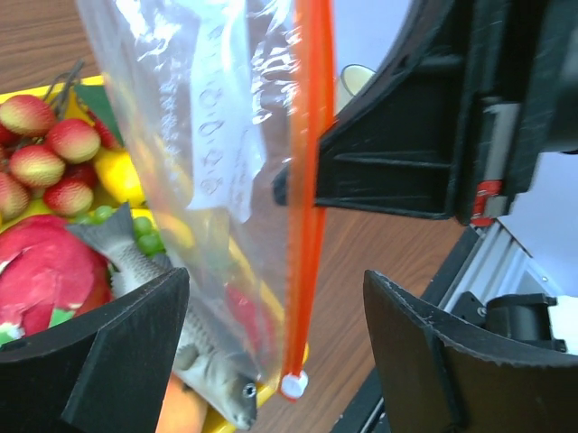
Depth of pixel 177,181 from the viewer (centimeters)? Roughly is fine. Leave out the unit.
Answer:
19
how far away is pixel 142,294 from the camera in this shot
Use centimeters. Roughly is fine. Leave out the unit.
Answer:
11
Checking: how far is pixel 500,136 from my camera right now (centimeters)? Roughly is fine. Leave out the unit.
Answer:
13
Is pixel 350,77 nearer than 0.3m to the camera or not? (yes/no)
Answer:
No.
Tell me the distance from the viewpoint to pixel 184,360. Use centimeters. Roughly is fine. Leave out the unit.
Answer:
25
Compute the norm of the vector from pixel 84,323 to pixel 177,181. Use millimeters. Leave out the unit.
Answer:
116
